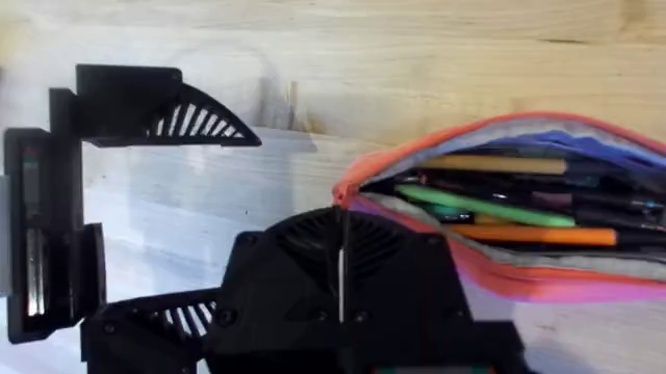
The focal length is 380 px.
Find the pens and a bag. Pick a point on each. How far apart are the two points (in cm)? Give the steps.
Pens: at (520, 213), depth ≈ 24.6 cm
Bag: at (500, 197), depth ≈ 25.1 cm
Offset across the image ≈ 1.5 cm
Depth offset = 25.1 − 24.6 = 0.5 cm
Straight-line distance = √(offset across the image² + depth offset²) = √(1.5² + 0.5²) = 1.6 cm
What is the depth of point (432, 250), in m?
0.14
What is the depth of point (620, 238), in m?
0.22
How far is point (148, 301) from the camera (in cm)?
21.8
